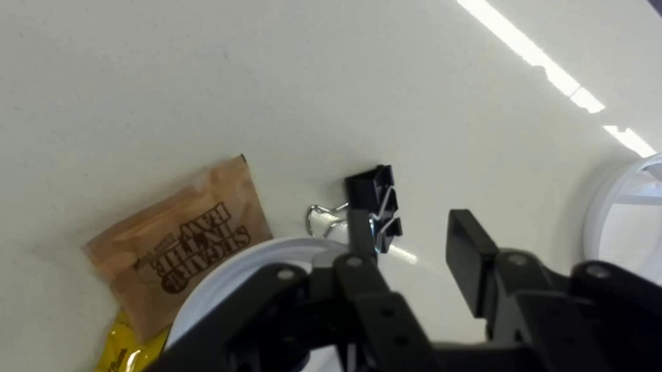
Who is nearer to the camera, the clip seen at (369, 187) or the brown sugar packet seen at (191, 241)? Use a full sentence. Looking at the clip seen at (369, 187) and the brown sugar packet seen at (191, 241), the camera sits closer to the brown sugar packet.
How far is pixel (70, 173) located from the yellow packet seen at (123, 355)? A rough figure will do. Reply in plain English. Straight-line distance, pixel (70, 173) to the yellow packet seen at (123, 355): 0.07 m.
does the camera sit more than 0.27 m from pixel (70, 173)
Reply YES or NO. NO
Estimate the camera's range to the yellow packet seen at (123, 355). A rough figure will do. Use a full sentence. In camera coordinates, the yellow packet seen at (123, 355) has a depth of 0.17 m.
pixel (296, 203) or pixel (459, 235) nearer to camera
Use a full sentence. The nearer to the camera, of pixel (296, 203) and pixel (459, 235), is pixel (459, 235).
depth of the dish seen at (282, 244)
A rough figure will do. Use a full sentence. The z-distance from the camera to the dish seen at (282, 244) is 0.17 m.
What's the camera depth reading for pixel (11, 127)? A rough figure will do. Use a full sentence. The z-distance from the camera to pixel (11, 127) is 0.15 m.
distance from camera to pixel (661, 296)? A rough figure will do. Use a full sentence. The camera is separated from pixel (661, 296) by 0.11 m.
